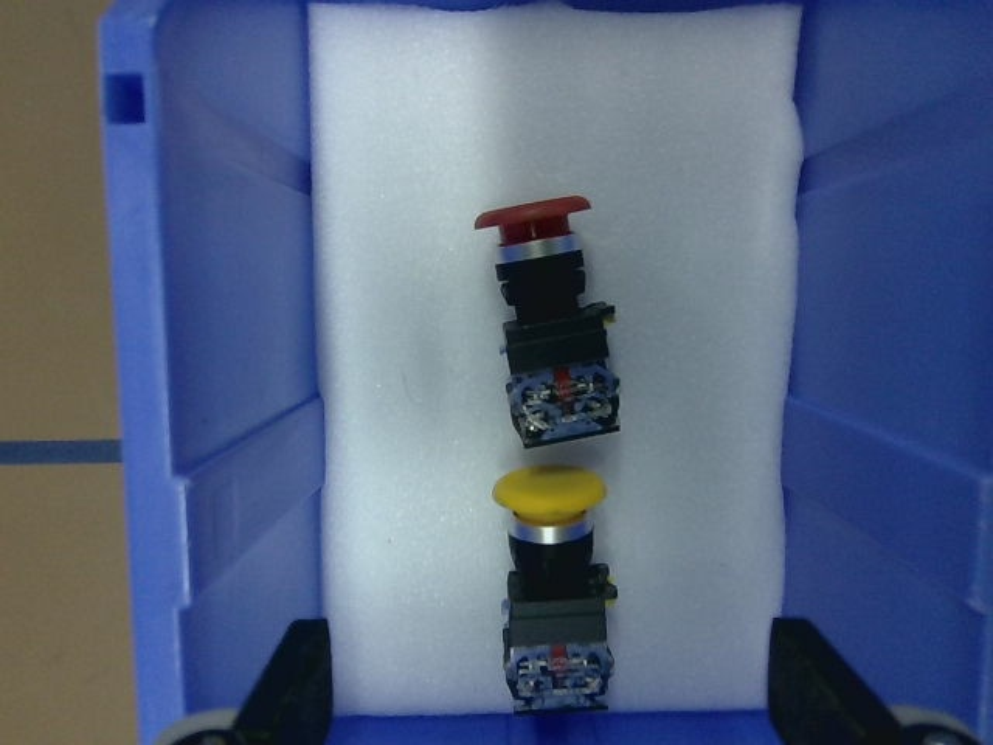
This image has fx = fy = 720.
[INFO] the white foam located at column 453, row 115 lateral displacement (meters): left 0.030
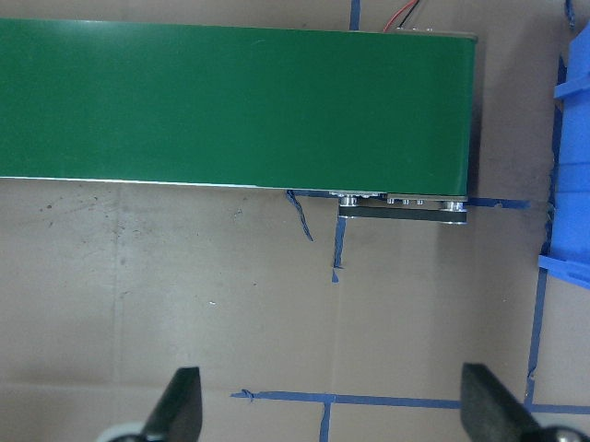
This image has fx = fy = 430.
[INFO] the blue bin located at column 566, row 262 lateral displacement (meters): right 0.265
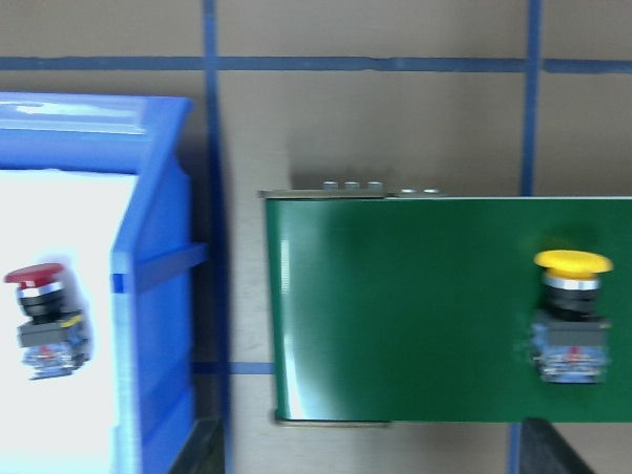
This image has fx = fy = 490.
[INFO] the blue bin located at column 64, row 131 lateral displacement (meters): left 0.190
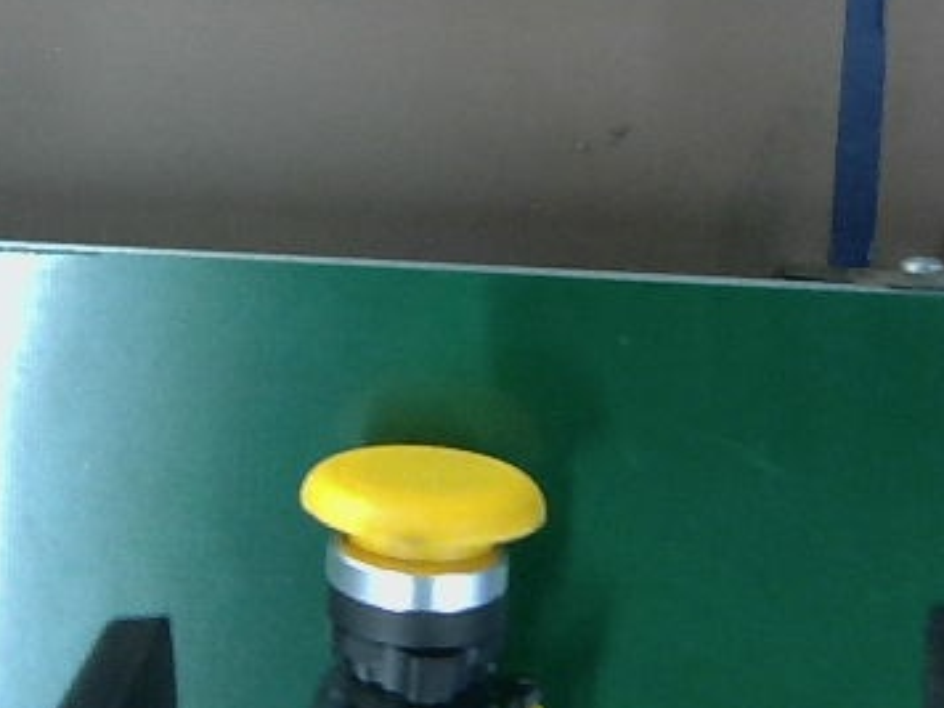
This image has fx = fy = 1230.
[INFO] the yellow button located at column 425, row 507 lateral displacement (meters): left 0.016
